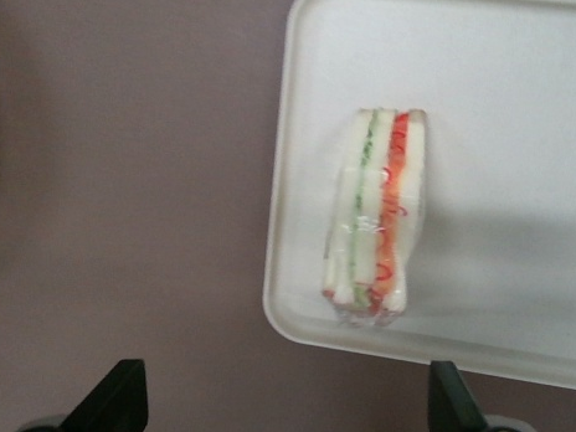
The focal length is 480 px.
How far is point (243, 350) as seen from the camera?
401mm

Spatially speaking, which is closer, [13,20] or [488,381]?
[488,381]

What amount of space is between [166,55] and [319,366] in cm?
26.8

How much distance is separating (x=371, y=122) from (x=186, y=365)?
256 millimetres

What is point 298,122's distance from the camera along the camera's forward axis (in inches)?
13.74

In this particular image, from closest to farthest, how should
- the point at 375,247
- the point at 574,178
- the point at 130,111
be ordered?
the point at 375,247 → the point at 574,178 → the point at 130,111

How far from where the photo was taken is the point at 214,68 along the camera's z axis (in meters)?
0.357

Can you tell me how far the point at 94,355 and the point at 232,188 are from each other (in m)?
0.201

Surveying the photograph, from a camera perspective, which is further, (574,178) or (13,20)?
(13,20)

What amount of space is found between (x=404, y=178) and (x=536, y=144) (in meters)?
0.110

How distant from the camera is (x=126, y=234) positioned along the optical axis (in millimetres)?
402

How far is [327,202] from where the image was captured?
0.356 metres

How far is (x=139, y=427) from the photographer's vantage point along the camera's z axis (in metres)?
0.145

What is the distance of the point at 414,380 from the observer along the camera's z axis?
1.225ft

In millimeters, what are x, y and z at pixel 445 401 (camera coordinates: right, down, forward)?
(40, 48, 121)

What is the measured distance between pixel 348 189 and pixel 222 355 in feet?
0.653

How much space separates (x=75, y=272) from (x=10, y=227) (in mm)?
66

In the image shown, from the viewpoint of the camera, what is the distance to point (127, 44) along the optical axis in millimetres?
368

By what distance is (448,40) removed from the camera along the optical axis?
314 millimetres

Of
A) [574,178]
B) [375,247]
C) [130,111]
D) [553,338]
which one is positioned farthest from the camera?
[130,111]

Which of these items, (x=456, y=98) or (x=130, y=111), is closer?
(x=456, y=98)

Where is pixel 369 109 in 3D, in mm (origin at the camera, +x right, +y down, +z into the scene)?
(57, -75, 335)

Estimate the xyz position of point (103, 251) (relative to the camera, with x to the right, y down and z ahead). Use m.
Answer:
(-0.151, 0.029, 0.410)
